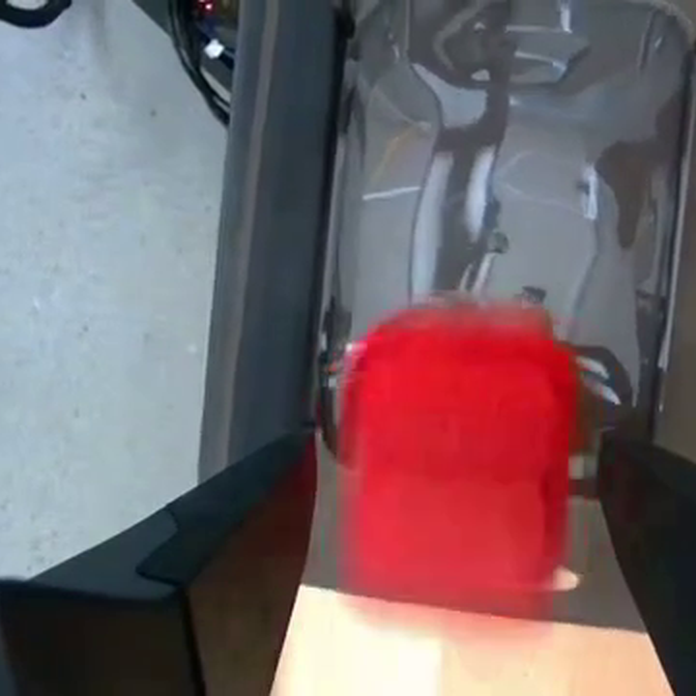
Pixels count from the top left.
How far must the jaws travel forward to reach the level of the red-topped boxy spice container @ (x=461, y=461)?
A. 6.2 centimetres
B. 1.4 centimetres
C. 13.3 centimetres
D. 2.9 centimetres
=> D
